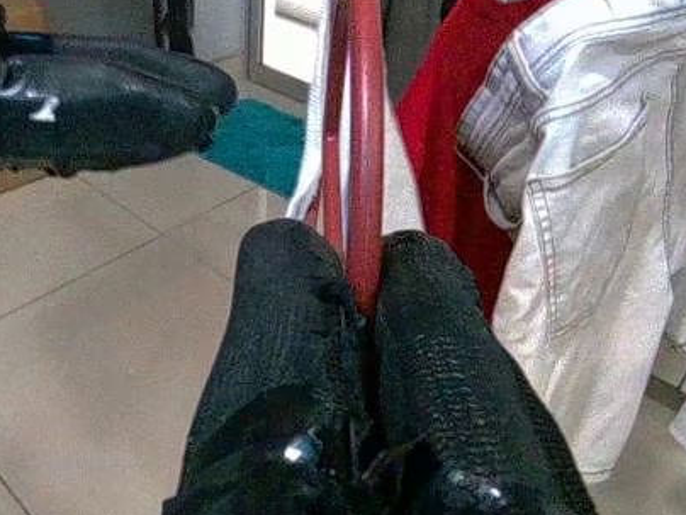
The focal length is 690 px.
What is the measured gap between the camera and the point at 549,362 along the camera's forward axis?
532 millimetres

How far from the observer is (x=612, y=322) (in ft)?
2.000

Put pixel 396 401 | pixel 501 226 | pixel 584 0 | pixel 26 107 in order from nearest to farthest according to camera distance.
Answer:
pixel 396 401 → pixel 26 107 → pixel 584 0 → pixel 501 226

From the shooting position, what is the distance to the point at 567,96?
17.47 inches

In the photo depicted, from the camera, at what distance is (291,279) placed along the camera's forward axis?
7.8 cm

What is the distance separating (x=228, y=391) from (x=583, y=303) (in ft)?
1.678

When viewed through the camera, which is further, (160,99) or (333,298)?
(160,99)

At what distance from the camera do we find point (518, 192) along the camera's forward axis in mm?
556

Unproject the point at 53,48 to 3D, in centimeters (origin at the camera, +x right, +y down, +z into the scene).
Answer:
(-7.4, -5.3, 16.8)

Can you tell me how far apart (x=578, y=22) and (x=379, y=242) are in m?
0.409

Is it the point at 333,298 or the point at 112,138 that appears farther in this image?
the point at 112,138

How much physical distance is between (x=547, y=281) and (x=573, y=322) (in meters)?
0.067

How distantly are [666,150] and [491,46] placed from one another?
158 mm

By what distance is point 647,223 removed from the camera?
58.6 centimetres

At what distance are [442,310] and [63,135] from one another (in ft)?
0.365

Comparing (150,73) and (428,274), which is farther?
(150,73)

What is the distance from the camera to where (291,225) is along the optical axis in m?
0.091

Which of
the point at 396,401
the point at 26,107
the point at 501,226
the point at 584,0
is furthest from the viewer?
the point at 501,226

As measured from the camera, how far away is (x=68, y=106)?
0.490 ft

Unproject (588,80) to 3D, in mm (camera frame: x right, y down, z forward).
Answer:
(157, -114, 449)

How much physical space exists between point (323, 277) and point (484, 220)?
556 mm

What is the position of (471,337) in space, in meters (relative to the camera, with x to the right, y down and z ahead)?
(0.013, 0.008, 0.073)

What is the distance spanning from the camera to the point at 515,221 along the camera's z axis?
0.584m
